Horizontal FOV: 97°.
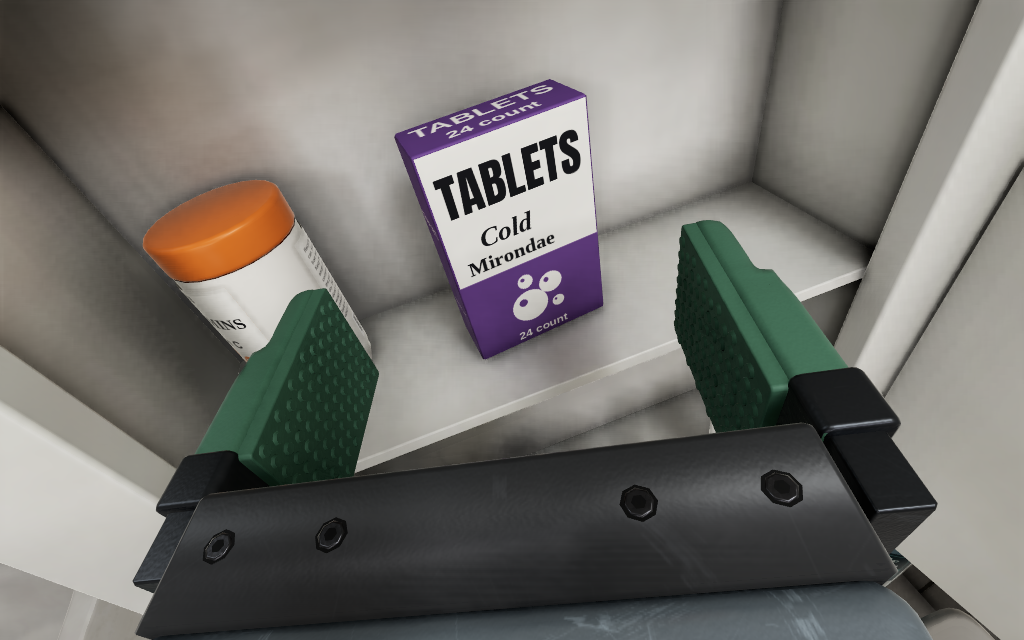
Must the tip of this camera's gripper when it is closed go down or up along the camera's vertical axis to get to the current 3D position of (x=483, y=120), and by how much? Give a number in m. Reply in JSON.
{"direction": "up", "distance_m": 0.065}

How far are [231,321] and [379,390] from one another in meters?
0.068

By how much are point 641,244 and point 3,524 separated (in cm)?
27.1

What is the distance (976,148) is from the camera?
154 mm

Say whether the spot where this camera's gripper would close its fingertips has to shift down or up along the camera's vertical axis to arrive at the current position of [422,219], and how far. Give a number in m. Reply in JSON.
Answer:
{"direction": "up", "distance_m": 0.048}

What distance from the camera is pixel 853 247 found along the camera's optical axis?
21.7cm

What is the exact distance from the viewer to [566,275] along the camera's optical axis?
200 millimetres

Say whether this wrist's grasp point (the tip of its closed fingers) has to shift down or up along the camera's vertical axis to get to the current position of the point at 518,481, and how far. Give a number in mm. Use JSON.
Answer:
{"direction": "down", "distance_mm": 26}

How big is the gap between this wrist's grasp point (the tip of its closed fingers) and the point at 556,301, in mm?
79

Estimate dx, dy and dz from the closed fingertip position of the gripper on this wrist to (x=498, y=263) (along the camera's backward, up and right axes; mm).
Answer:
(-50, 19, -5)

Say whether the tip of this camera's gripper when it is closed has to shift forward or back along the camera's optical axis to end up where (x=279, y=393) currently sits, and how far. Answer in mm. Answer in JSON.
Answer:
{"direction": "back", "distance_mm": 33}

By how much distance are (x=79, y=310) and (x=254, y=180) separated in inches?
2.94

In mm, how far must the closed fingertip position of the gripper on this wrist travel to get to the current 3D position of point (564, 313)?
86

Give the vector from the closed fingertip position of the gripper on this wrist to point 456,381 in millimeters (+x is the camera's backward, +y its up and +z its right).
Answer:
(-75, -31, -25)

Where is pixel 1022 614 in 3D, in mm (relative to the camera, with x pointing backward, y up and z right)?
(-245, -160, 278)

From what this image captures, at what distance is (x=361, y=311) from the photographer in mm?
251

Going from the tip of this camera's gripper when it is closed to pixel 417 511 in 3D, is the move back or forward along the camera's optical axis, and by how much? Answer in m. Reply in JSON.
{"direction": "back", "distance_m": 0.067}

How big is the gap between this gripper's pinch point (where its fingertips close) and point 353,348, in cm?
4.7

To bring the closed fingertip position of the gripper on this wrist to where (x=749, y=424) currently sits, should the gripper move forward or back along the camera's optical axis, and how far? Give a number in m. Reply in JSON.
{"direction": "back", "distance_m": 0.046}

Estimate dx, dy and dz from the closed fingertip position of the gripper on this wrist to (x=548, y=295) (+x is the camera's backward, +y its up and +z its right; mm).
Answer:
(-71, 8, 17)
